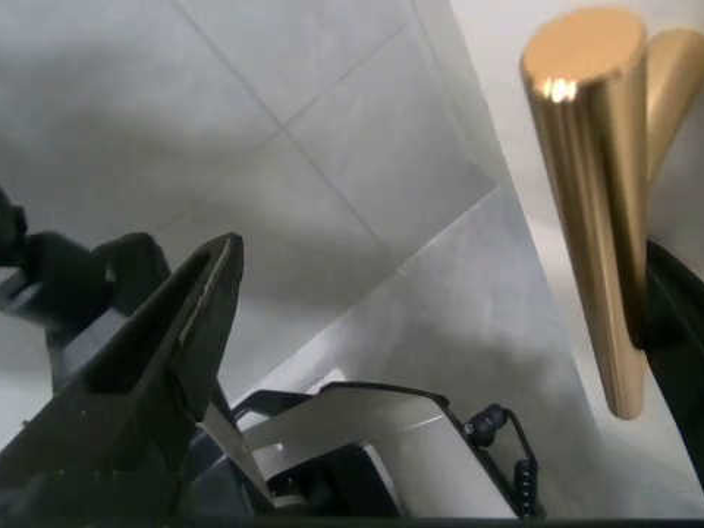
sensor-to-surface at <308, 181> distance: 71.7 centimeters.
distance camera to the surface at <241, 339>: 92.2 centimeters.
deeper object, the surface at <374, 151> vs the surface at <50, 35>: The surface at <374, 151>.
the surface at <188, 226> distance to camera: 70.6 centimeters.
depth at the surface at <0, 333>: 69.1 centimeters.
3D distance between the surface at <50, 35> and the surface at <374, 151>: 40.2 centimeters.
